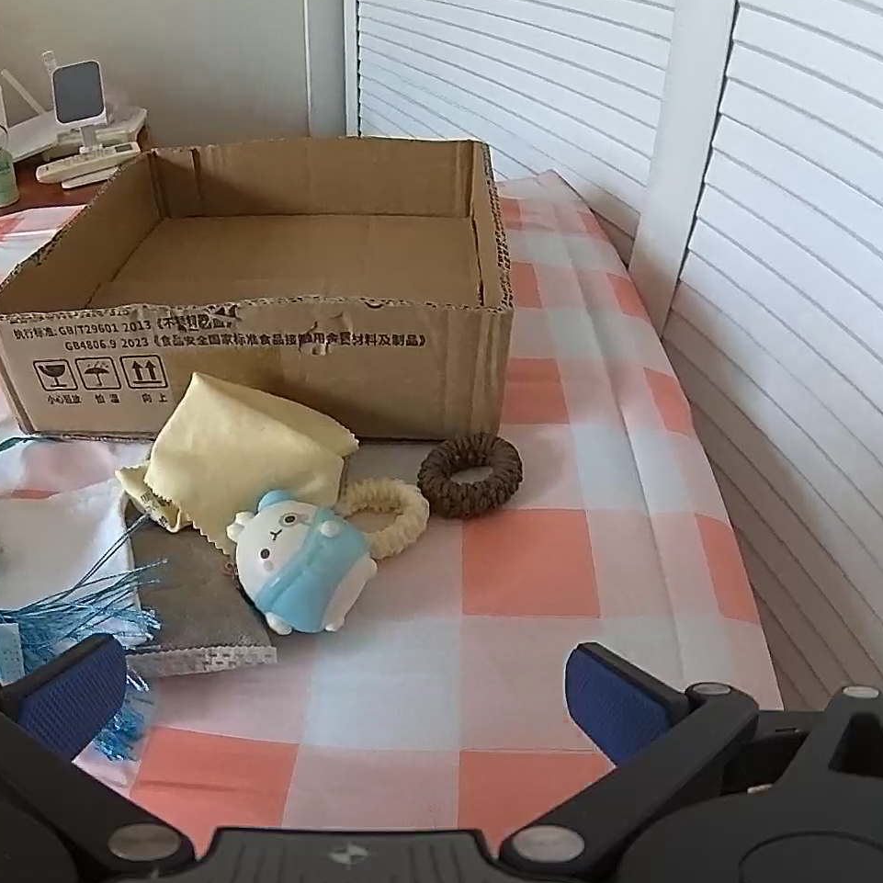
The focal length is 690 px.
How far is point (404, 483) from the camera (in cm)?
29.7
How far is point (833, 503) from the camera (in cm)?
33.9
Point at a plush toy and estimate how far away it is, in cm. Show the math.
Location: (307, 562)
Endpoints: (259, 502), (344, 618)
Apparent size = sqrt((344 - 259)**2 + (618 - 502)**2) = 144 px
Actual size ~ 5.3 cm
Distance = focal length * actual size / apparent size = 690 * 5.3 / 144 = 25.4 cm
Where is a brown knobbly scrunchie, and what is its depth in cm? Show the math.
Location: (455, 500)
Endpoints: (421, 492), (519, 459)
Apparent size = sqrt((519 - 421)**2 + (492 - 459)**2) = 103 px
Actual size ~ 4.7 cm
Distance = focal length * actual size / apparent size = 690 * 4.7 / 103 = 31.5 cm
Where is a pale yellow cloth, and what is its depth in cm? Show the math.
Location: (231, 447)
Endpoints: (158, 434), (327, 506)
Apparent size = sqrt((327 - 158)**2 + (506 - 434)**2) = 184 px
Actual size ~ 7.8 cm
Distance = focal length * actual size / apparent size = 690 * 7.8 / 184 = 29.2 cm
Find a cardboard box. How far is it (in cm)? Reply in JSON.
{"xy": [337, 277], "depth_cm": 41.8}
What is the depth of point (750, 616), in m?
0.253
